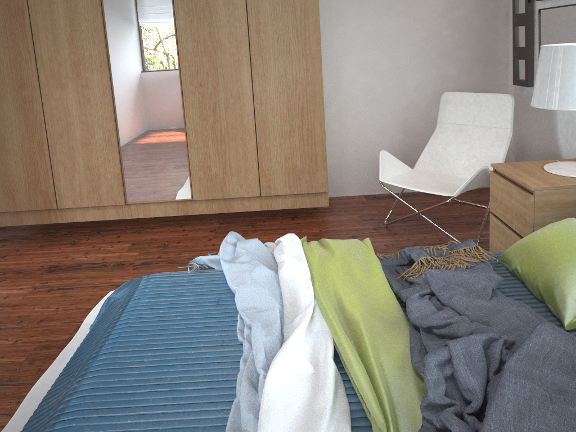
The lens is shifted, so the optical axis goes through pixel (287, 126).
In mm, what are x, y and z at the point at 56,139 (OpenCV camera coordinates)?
(-1464, 81, 3105)

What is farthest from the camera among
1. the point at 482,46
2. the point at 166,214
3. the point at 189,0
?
the point at 482,46

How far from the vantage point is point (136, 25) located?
9.86 feet

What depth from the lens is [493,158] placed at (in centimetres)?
296

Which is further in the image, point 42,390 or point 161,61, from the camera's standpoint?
point 161,61

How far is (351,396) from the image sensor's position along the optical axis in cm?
123

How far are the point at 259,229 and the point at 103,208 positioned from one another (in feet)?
3.37

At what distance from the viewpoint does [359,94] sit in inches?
144

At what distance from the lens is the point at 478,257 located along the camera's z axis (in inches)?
70.2

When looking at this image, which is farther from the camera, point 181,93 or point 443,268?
point 181,93

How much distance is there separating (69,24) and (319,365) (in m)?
2.53

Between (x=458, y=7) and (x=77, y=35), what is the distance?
260 cm

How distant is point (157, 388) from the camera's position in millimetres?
1303

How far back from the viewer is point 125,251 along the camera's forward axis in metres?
3.00

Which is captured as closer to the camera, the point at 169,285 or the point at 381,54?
the point at 169,285

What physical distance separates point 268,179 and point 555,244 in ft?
6.02

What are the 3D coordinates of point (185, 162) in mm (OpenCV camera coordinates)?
(-655, 230, 3149)

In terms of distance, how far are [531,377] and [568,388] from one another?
81 millimetres

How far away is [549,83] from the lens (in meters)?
2.18

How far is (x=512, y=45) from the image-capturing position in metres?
3.57

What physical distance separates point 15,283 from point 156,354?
1.63 meters

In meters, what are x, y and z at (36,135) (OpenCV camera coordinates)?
(-1.59, 0.06, 3.10)

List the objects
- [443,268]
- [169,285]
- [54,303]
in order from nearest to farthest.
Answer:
[443,268] → [169,285] → [54,303]
